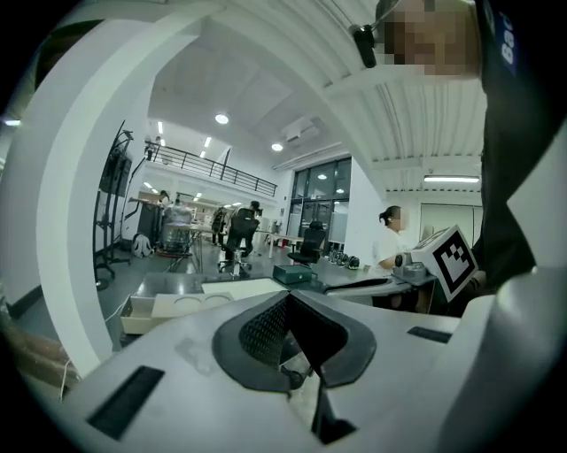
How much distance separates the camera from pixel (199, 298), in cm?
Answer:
About 34.3 cm.
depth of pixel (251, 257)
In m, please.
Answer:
About 3.509 m.
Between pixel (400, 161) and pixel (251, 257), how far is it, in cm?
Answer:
About 411.2 cm.
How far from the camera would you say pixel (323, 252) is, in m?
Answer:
About 5.454 m.
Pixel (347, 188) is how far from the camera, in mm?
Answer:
About 5185 mm.
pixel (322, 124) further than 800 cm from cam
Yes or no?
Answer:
No.
